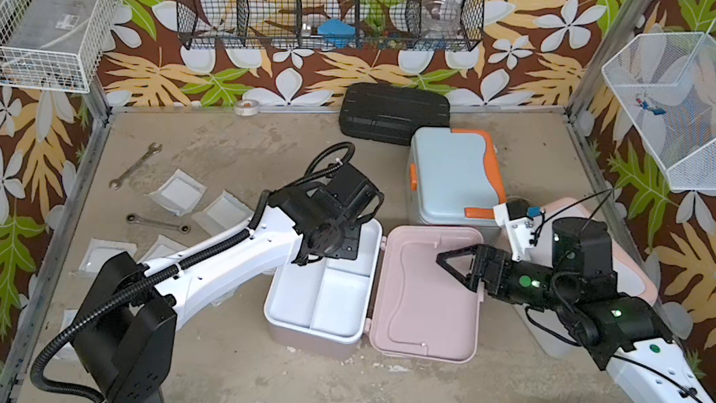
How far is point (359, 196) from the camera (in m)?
0.67
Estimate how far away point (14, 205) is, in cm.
91.9
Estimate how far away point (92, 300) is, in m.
0.48
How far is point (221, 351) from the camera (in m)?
0.87
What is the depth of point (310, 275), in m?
0.83
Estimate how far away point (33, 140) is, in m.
0.98
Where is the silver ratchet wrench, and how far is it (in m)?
(133, 218), 1.031 m
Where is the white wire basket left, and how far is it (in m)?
(44, 31), 0.866 m
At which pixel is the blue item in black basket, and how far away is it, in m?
(338, 34), 0.964 m
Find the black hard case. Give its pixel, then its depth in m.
(392, 112), 1.121 m
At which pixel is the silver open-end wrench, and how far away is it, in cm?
(152, 147), 115.6 cm
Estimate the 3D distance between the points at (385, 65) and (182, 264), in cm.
80.8
